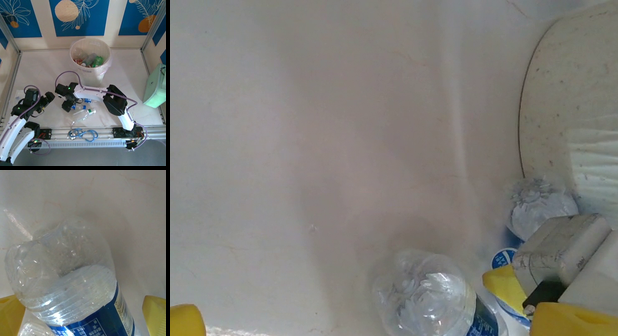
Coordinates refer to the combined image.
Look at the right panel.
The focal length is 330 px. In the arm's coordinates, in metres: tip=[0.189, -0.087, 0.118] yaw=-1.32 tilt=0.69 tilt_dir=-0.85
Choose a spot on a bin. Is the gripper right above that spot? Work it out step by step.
Bin: at (585, 125)
Spot straight below the gripper: (250, 240)
Error right in the image ≈ 0.253 m
Error up in the image ≈ 0.064 m
Image right, in the arm's axes = (cos(yaw), sin(yaw)) = (cos(-1.32), sin(-1.32)) = (0.248, -0.969)
Image up, in the arm's axes = (-sin(yaw), cos(yaw)) = (0.969, 0.248)
Move = error right × image right + error up × image up = 0.253 × (0.248, -0.969) + 0.064 × (0.969, 0.248) = (0.125, -0.229) m
Goal = tip + move = (0.189, -0.087) + (0.125, -0.229) = (0.314, -0.316) m
Distance to move = √(0.125² + (-0.229)²) = 0.261 m
Lined up (within 0.02 m)? 0.261 ≥ 0.02, so no
